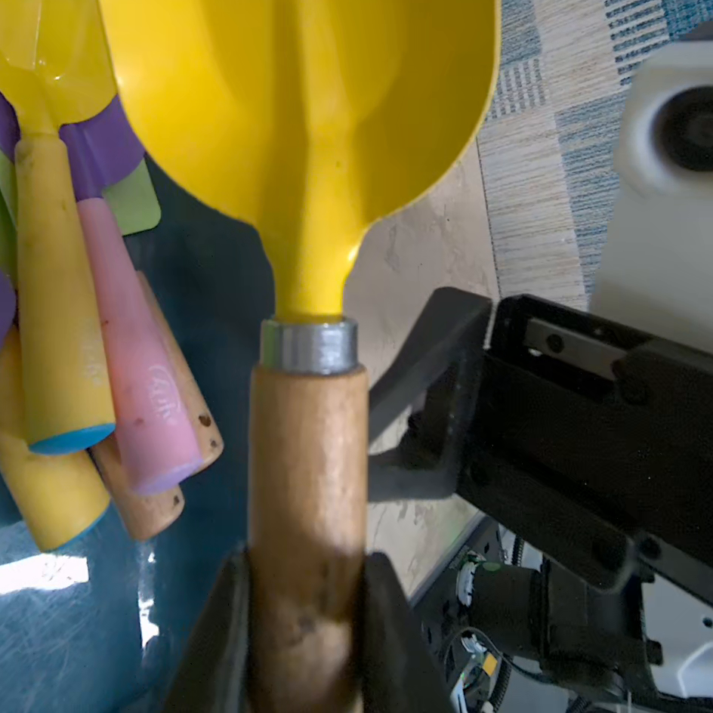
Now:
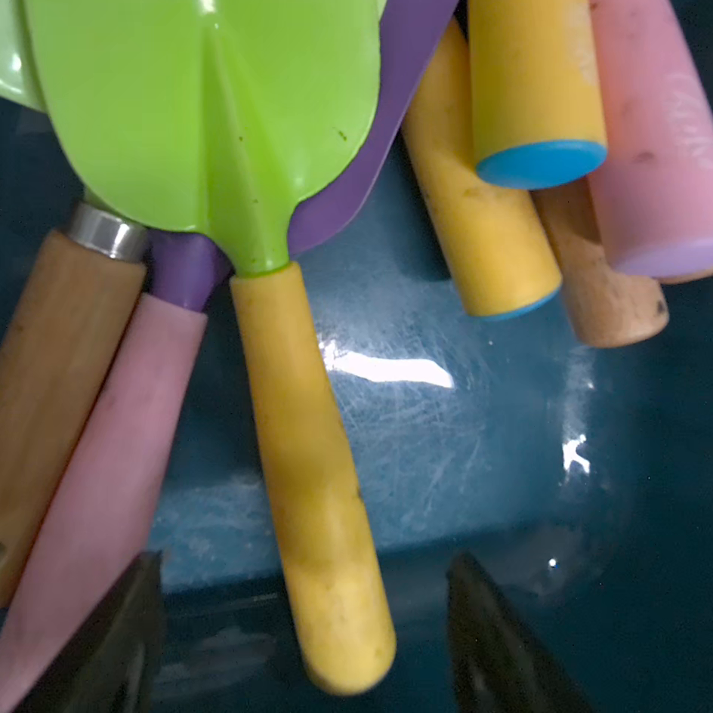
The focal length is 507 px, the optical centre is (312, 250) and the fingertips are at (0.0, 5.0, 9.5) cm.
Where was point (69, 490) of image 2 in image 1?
out of view
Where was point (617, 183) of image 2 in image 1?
[127, 437]
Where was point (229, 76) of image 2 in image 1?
out of view
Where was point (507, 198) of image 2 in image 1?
[60, 457]
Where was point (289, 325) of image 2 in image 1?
out of view
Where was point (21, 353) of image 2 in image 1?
out of view
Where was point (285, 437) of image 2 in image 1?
out of view
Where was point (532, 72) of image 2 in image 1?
[60, 382]
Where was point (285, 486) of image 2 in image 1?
out of view
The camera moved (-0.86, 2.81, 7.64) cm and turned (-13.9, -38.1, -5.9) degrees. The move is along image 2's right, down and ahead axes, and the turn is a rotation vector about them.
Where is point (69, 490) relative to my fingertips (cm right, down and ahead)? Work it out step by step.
In image 1: out of view, so can't triangulate
Depth ≈ 11.5 cm
Right of the camera ≈ -5.5 cm
Down from the camera ≈ 5.1 cm
From the fingertips = (right, down, depth) - fingertips = (-5.5, 5.1, 11.5) - (0.0, 5.0, 9.5) = (-5.5, 0.1, 2.0) cm
Between the fingers? no
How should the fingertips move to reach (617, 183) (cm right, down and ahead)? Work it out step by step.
In image 1: (127, 437)
Lens distortion: small
With the camera's turn undone = (127, 437) rotated by (13.9, 38.1, 5.9) degrees = (468, 299)
Disparity in x = 468 - 617 = -149 px
Pixels from centre = 468 - 312 = 156 px
Depth = (focal length · move right - pixels from centre · move ahead) / disparity = (507 · (-0.86) - 156 · 7.64) / (-149) = (-436.02 - 1191.84) / (-149) = -1627.86 / (-149) = 10.9 cm
Right of the camera = (x - centre x) · depth / focal length = (617 - 312) · 10.9 / 507 = 6.6 cm
Down from the camera = (y - centre y) · depth / focal length = (183 - 250) · 10.9 / 507 = -1.4 cm
From the fingertips = (right, down, depth) - fingertips = (6.6, -1.4, 10.9) - (0.0, 5.0, 9.5) = (6.6, -6.4, 1.4) cm
Between the fingers? no
